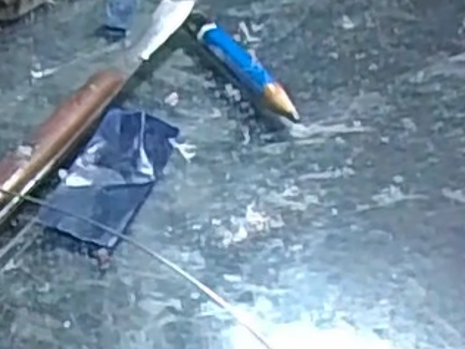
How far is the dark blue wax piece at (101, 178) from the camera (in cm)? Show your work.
Edges: (149, 114), (70, 240)
Actual span ≈ 3.8 cm
Apparent span = √((149 - 70)² + (240 - 114)²) = 149 px
Focal length ≈ 920 px
Distance from the camera = focal length · actual span / apparent span = 920 · 3.8 / 149 = 23.5 cm
